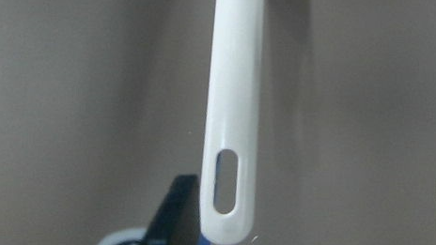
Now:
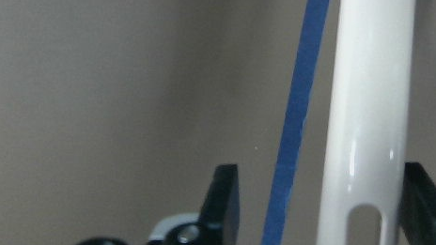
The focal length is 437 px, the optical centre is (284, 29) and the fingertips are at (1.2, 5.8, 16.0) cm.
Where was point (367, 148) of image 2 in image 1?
[228, 112]
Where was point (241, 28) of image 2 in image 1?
[170, 43]
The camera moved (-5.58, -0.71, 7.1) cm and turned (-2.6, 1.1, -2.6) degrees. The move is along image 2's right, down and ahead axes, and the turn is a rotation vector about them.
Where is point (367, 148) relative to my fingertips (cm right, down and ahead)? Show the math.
Same point in image 1: (228, 112)
Lens distortion: small
Corrected for the turn = (228, 112) rotated by (2.6, -1.1, 2.6) degrees = (217, 89)
Parallax in x = 217 - 367 = -150 px
Pixels from centre = 217 - 284 = -67 px
Depth = (focal length · move right - pixels from centre · move ahead) / parallax = (437 · (-5.58) - (-67) · 7.1) / (-150) = (-2438.46 - (-475.7)) / (-150) = -1962.76 / (-150) = 13.1 cm
Right of the camera = (x - centre x) · depth / focal length = (367 - 284) · 13.1 / 437 = 2.5 cm
Down from the camera = (y - centre y) · depth / focal length = (148 - 29) · 13.1 / 437 = 3.6 cm
Offset = (right, down, depth) - fingertips = (2.5, 3.6, 13.1) - (1.2, 5.8, 16.0) = (1.3, -2.2, -2.9) cm
Between the fingers? no
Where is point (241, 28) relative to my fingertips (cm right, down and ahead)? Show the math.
Same point in image 1: (170, 43)
Lens distortion: small
Corrected for the turn = (170, 43) rotated by (2.6, -1.1, 2.6) degrees = (161, 18)
Parallax in x = 161 - 241 = -80 px
Pixels from centre = 161 - 284 = -123 px
Depth = (focal length · move right - pixels from centre · move ahead) / parallax = (437 · (-5.58) - (-123) · 7.1) / (-80) = (-2438.46 - (-873.3)) / (-80) = -1565.16 / (-80) = 19.6 cm
Right of the camera = (x - centre x) · depth / focal length = (241 - 284) · 19.6 / 437 = -1.9 cm
Down from the camera = (y - centre y) · depth / focal length = (28 - 29) · 19.6 / 437 = 0.0 cm
Offset = (right, down, depth) - fingertips = (-1.9, 0.0, 19.6) - (1.2, 5.8, 16.0) = (-3.1, -5.8, 3.6) cm
Between the fingers? no
